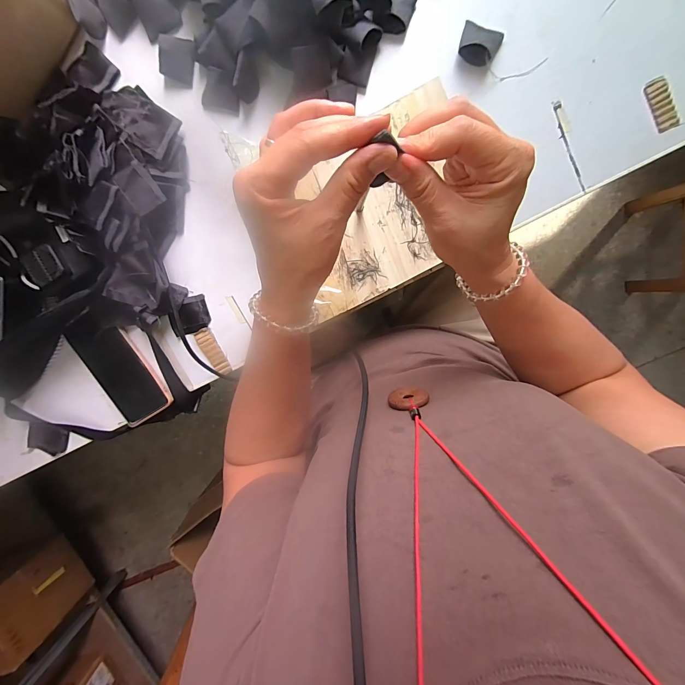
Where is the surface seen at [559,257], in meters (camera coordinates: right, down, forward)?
(0.753, -0.297, 1.061)

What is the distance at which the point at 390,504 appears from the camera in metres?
0.21

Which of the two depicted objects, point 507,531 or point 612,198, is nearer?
point 507,531

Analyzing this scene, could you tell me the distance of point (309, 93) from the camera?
34.2 cm

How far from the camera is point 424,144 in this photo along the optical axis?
0.17 meters

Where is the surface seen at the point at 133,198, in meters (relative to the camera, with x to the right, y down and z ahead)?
(-0.244, -0.168, 0.356)

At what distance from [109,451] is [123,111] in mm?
1376

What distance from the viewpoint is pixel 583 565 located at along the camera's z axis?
0.521 ft

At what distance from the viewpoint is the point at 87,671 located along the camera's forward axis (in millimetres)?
1247

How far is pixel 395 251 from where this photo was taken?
1.212ft

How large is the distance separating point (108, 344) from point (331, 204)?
0.39 m

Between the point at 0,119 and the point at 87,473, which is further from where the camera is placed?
the point at 87,473

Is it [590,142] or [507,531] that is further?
[590,142]

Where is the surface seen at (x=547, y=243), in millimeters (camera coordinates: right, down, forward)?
(715, -345, 1063)

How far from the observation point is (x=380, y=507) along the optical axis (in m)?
0.21

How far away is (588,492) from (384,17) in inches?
18.93

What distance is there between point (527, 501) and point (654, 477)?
74mm

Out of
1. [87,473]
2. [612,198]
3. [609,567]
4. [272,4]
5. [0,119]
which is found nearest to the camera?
[609,567]

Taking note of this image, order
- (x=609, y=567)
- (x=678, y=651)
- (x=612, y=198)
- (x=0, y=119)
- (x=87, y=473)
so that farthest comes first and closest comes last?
(x=87, y=473) > (x=612, y=198) > (x=0, y=119) > (x=609, y=567) > (x=678, y=651)

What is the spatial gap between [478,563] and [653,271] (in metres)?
1.41

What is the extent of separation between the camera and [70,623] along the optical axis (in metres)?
1.18

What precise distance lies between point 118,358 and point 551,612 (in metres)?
0.50

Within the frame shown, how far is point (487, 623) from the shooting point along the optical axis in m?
0.15
